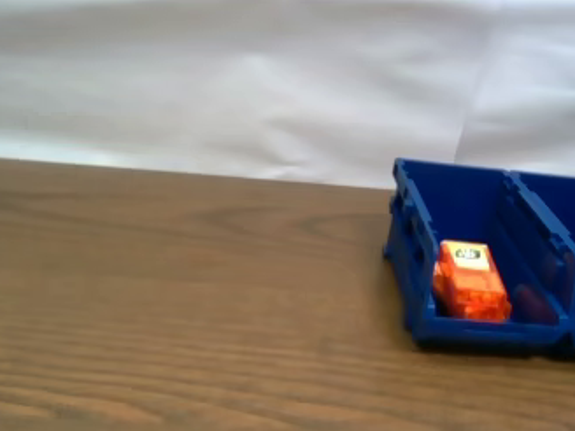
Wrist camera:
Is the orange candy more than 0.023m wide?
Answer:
yes
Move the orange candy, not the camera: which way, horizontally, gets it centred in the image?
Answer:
left
